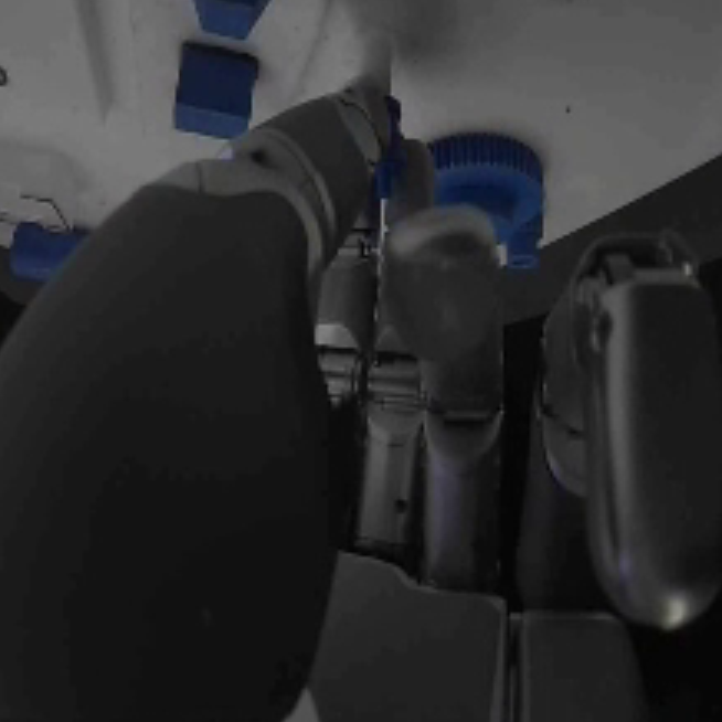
Along the camera's viewing axis, the spot at [518, 31] is 108 mm out.
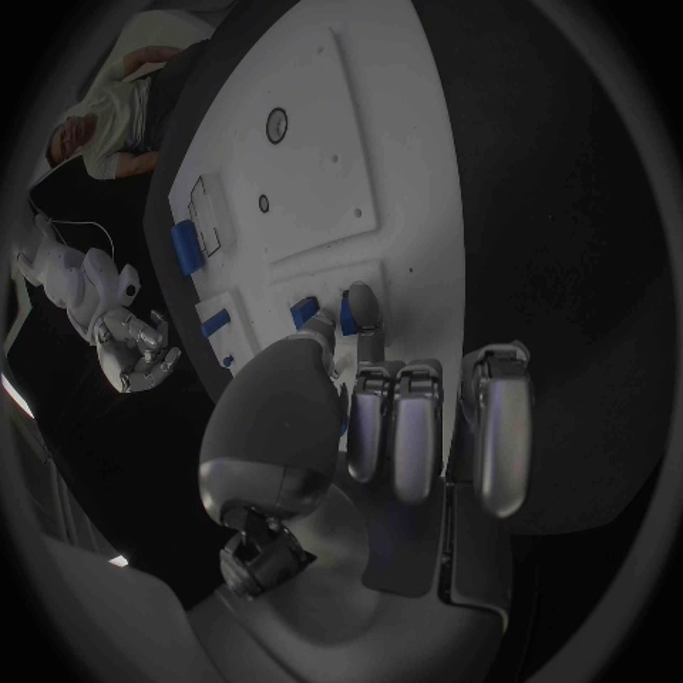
Along the camera's viewing axis, the spot at [182, 319] is 425 mm out.
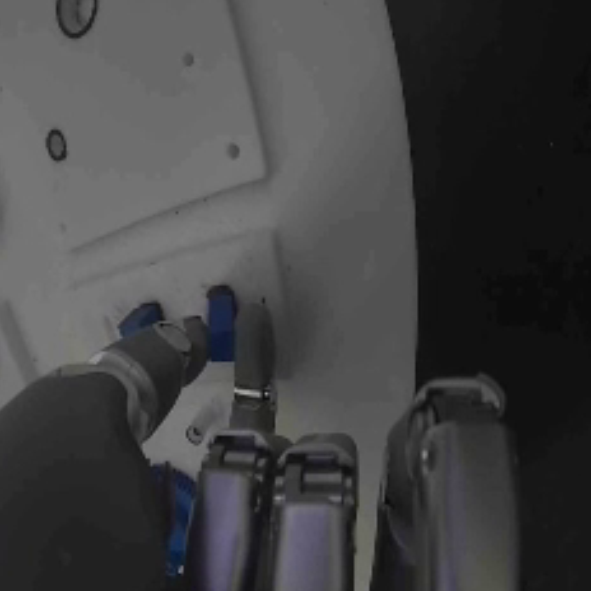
Along the camera's viewing axis, the spot at [16, 342] is 175 mm out.
